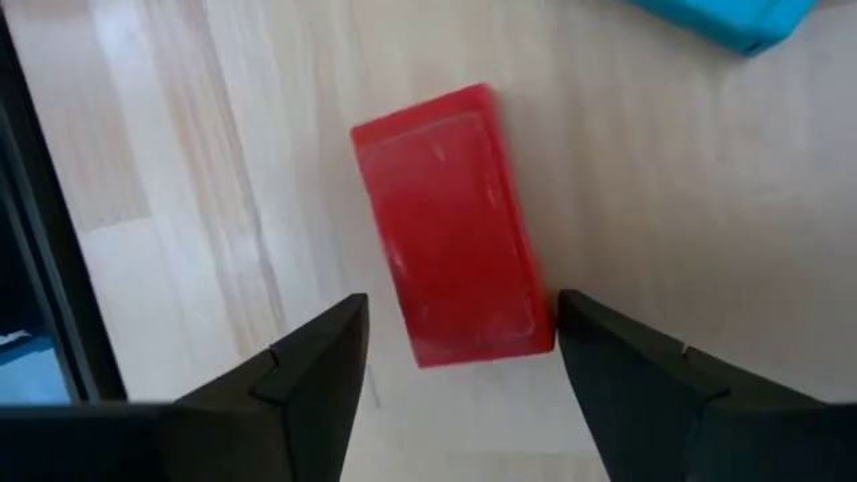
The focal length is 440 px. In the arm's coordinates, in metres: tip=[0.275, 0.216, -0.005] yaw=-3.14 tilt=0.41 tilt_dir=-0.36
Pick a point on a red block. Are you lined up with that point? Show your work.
Red block: pixel (451, 226)
Spot straight below the gripper: (468, 312)
Error right in the picture ≈ 0.000 m
Error up in the picture ≈ 0.025 m
Picture right, in the arm's axes = (cos(yaw), sin(yaw)) = (cos(-3.14), sin(-3.14)) = (-1.000, -0.002)
Picture up, in the arm's axes = (-sin(yaw), cos(yaw)) = (0.002, -1.000)
Move = error right * picture right + error up * picture up = 0.000 * (-1.000, -0.002) + 0.025 * (0.002, -1.000) = (0.000, -0.025) m
Target = tip + move = (0.275, 0.216) + (0.000, -0.025) = (0.275, 0.191) m
Length of the move = sqrt(0.000^2 + (-0.025)^2) = 0.025 m
Lined up (within 0.02 m)? 0.025 >= 0.02, so no
